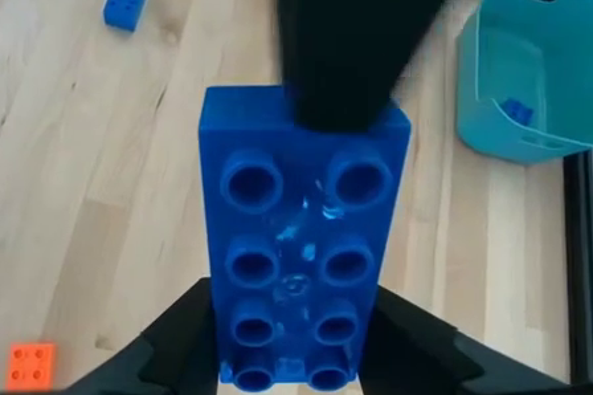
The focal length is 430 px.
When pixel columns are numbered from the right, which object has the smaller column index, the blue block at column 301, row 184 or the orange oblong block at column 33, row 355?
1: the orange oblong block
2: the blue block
2

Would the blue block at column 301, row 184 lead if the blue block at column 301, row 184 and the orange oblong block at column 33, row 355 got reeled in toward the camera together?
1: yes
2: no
1

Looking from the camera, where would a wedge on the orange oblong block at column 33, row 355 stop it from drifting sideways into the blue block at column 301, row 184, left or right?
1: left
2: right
2

